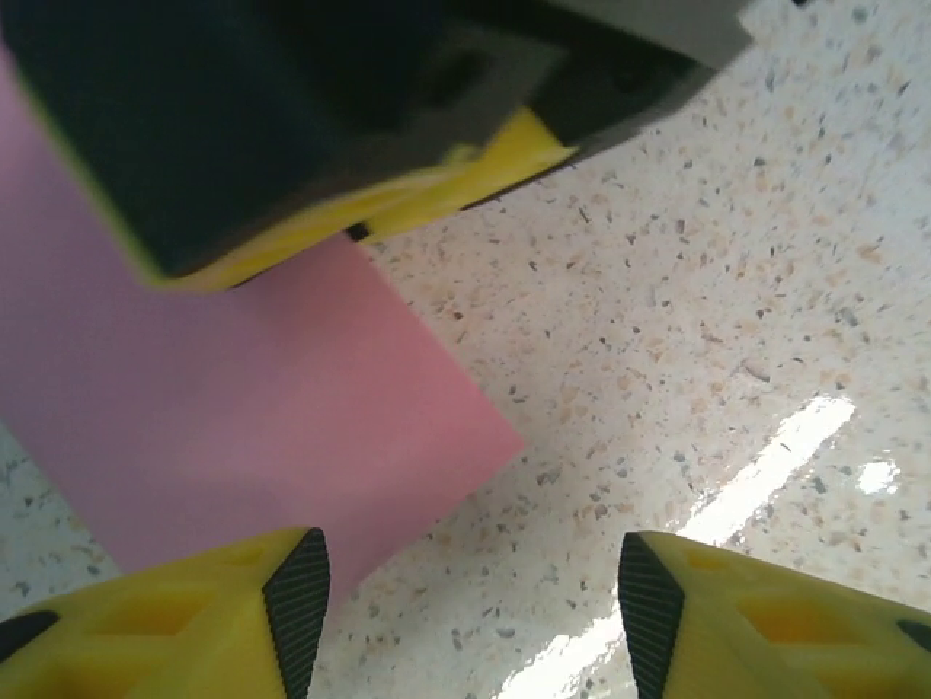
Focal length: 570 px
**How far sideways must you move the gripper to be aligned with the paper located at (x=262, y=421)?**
5.1 centimeters to the left.

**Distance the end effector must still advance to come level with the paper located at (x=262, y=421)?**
4.5 centimeters.

